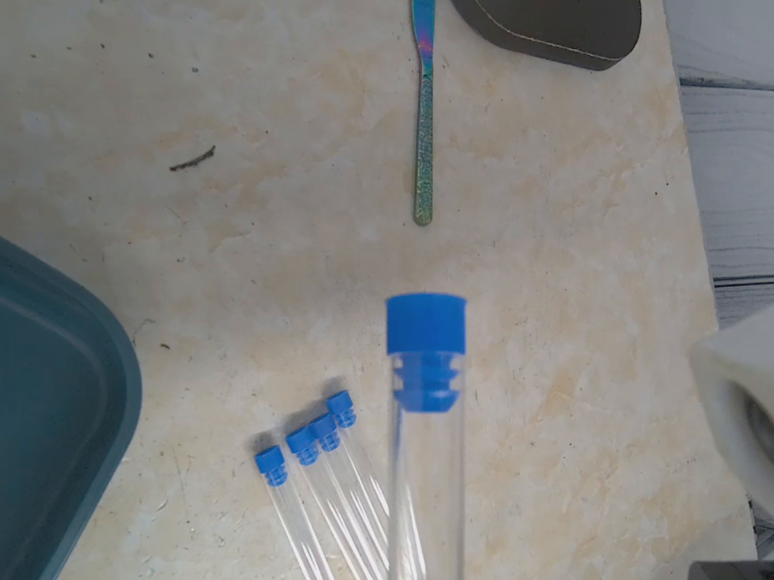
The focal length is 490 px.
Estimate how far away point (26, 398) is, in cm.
23.9
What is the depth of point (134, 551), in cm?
26.0
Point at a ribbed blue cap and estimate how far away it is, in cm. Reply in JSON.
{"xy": [303, 442], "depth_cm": 29.9}
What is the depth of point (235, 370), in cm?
29.1
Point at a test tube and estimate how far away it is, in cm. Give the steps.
Position in the image: (425, 318)
Edge pixels: (391, 534), (462, 534)
Size in the image = 462 - 391 = 71 px
True size ≈ 1.2 cm
Depth = focal length · true size / size in the image = 490 · 1.2 / 71 = 8.3 cm
